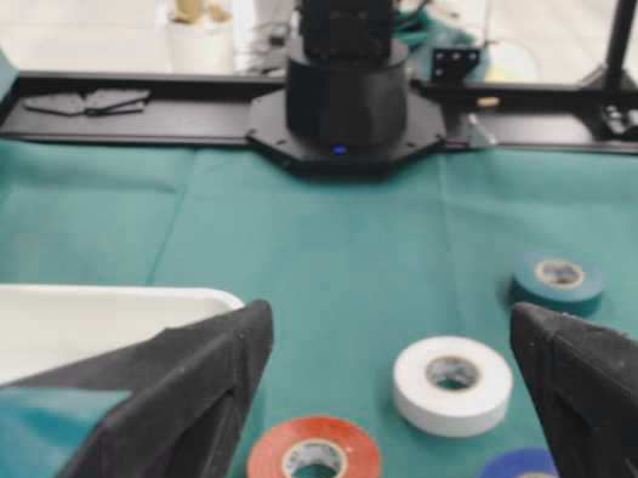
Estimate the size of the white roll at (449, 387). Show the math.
Actual size ≈ 7.4 cm
Endpoints: (394, 387), (512, 387)
Apparent size = 512 - 394 = 118 px
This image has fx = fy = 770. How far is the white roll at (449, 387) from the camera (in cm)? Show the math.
Depth = focal length × actual size / apparent size = 770 × 7.4 / 118 = 48.3 cm
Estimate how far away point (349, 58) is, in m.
0.778
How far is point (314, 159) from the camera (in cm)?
76.7
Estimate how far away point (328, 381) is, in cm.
51.9
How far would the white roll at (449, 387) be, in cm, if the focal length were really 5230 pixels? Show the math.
Depth = focal length × actual size / apparent size = 5230 × 7.4 / 118 = 328.0 cm
